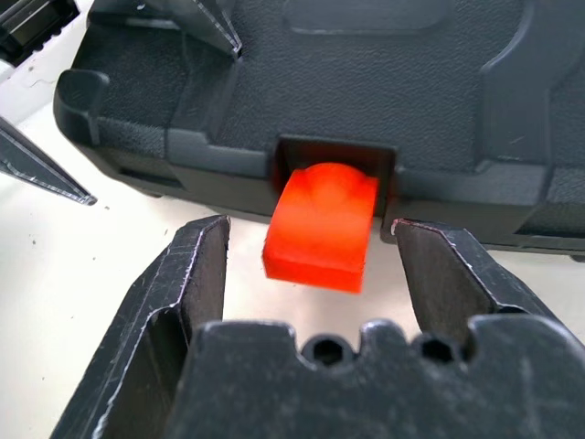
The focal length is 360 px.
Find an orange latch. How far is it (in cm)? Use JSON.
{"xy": [322, 230], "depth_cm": 10.1}
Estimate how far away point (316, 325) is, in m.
0.146
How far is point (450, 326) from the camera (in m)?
0.076
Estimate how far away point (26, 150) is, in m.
0.113
